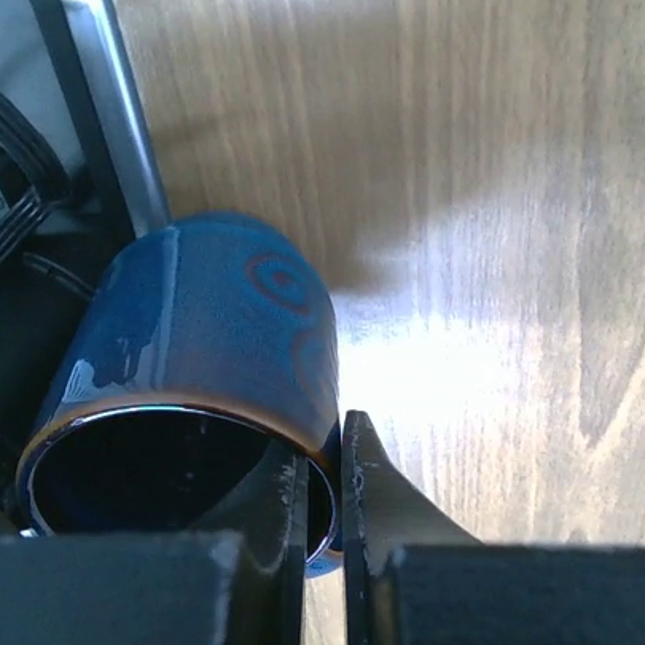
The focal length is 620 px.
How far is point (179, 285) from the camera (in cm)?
12.9
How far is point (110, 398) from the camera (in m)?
0.11
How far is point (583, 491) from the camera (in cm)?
22.3
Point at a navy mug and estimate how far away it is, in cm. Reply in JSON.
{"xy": [199, 360], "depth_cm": 11.2}
